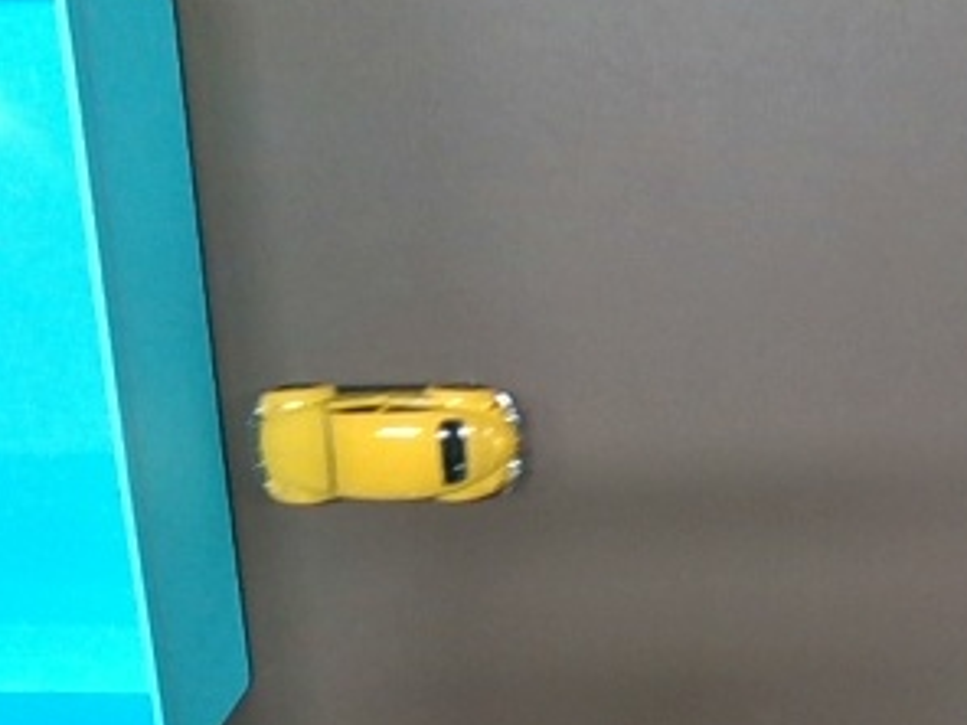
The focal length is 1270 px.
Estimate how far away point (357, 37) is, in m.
0.483
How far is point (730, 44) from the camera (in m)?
0.475
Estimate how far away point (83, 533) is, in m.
0.548
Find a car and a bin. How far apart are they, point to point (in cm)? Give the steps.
Car: at (383, 445), depth ≈ 50.0 cm
Bin: at (194, 432), depth ≈ 49.7 cm
Difference across the image ≈ 7.4 cm
Depth difference = 50.0 - 49.7 = 0.3 cm
Total distance = √(difference across the image² + depth difference²) = √(7.4² + 0.3²) = 7.4 cm
